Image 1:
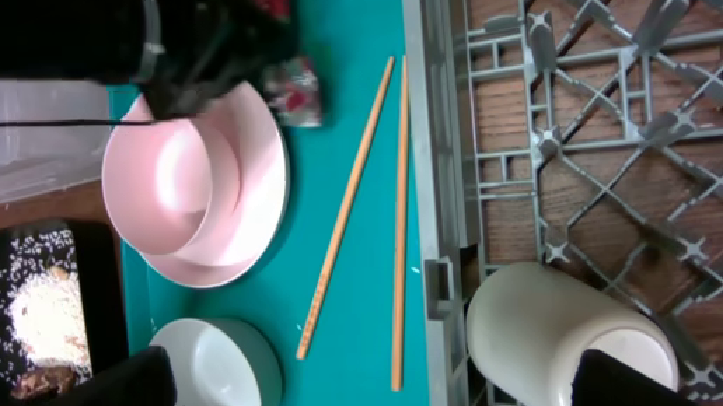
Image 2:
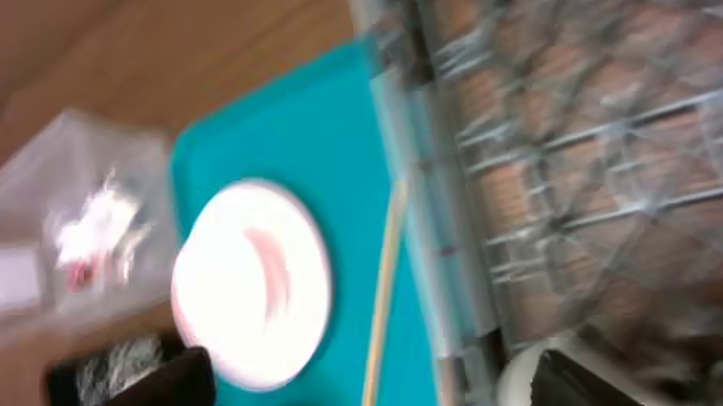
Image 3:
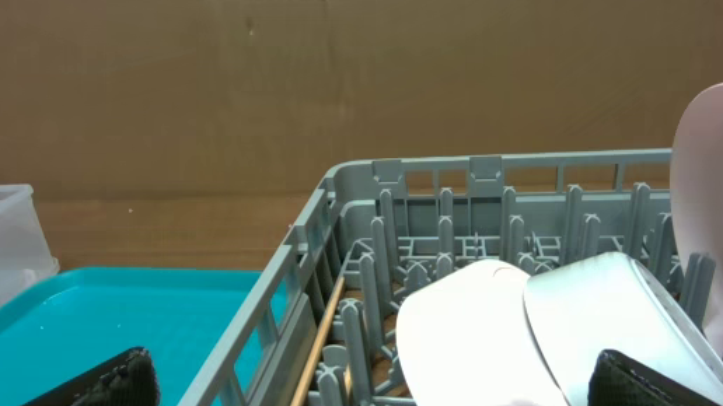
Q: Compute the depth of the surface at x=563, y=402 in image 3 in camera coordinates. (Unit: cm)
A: 16.3 cm
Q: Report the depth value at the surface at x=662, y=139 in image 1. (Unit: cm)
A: 23.3 cm
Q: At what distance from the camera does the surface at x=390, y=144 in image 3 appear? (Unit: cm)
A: 60.3 cm
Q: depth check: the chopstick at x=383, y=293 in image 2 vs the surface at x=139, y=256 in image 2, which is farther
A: The surface at x=139, y=256 in image 2
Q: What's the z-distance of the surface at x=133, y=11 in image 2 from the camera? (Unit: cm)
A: 56.2 cm
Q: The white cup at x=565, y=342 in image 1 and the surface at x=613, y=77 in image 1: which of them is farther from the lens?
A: The surface at x=613, y=77 in image 1
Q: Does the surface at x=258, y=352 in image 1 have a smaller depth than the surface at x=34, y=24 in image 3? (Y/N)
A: Y
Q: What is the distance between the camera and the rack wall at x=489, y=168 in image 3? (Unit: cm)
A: 43.0 cm
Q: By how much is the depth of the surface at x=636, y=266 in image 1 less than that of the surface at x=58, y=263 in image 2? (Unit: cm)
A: 39.3 cm
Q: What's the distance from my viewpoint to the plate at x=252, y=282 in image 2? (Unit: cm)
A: 39.0 cm
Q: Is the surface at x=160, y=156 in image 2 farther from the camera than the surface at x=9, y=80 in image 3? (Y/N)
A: N
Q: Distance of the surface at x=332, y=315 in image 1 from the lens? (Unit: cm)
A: 35.3 cm
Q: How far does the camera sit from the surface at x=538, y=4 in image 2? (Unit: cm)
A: 30.3 cm
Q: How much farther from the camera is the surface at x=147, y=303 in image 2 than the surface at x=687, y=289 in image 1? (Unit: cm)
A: 28.7 cm
